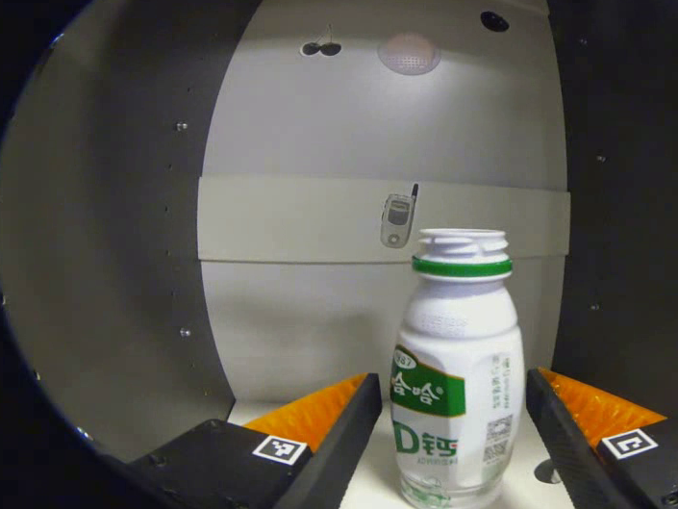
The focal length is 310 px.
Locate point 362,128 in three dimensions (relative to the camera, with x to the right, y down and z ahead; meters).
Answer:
(0.014, -0.118, 0.239)

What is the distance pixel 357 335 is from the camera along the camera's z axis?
0.866 ft

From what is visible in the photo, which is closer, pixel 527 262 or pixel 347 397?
pixel 347 397

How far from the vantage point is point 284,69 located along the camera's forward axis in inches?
9.16

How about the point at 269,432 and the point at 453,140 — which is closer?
the point at 269,432

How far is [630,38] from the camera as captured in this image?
10.8cm

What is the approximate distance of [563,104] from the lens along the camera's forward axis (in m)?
0.231

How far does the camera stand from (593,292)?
213 millimetres

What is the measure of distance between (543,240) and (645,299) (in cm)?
12.4

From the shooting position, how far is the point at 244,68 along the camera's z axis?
233 mm

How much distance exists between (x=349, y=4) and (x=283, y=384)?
43.4cm

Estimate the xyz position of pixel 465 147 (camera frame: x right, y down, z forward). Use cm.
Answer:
(10.8, -10.9, 24.0)

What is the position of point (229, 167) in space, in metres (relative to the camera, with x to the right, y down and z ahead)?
(-0.098, -0.077, 0.243)

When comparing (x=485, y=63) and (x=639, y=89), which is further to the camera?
(x=485, y=63)

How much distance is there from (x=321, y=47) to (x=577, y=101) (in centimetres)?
27.0

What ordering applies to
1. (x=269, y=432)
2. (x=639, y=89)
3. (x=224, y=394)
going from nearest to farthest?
1. (x=269, y=432)
2. (x=639, y=89)
3. (x=224, y=394)

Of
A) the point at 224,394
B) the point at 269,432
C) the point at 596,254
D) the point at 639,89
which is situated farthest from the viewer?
the point at 224,394

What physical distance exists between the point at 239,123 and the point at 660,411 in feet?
1.474

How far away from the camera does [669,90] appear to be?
92 mm

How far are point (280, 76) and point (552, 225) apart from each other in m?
0.310

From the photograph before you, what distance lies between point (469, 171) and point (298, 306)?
0.655ft

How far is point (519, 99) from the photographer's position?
0.233 meters

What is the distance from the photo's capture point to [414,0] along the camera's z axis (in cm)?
22.0
